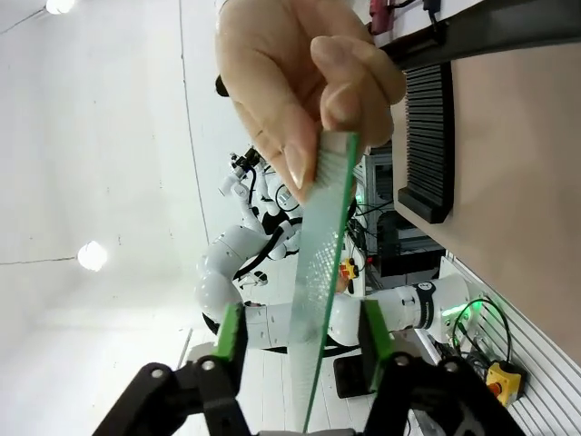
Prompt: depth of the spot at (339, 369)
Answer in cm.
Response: 314 cm

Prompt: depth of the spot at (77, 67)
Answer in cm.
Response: 384 cm

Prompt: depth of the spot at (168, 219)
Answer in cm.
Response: 502 cm

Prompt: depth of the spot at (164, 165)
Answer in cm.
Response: 471 cm

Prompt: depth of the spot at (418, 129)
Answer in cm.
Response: 64 cm

